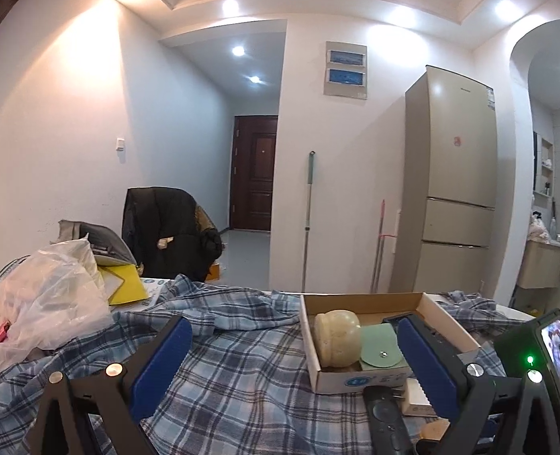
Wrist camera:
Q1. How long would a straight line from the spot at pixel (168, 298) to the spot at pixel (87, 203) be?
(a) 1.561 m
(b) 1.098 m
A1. a

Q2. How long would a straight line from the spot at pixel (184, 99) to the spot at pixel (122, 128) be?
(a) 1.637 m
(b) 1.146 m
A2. b

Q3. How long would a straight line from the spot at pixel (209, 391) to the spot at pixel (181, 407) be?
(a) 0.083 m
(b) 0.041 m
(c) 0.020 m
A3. b

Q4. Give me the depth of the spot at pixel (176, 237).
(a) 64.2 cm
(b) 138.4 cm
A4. b

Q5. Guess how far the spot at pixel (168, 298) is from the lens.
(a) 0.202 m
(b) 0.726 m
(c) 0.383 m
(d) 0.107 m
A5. c

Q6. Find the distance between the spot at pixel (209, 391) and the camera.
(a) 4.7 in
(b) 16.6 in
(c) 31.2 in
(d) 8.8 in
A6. d

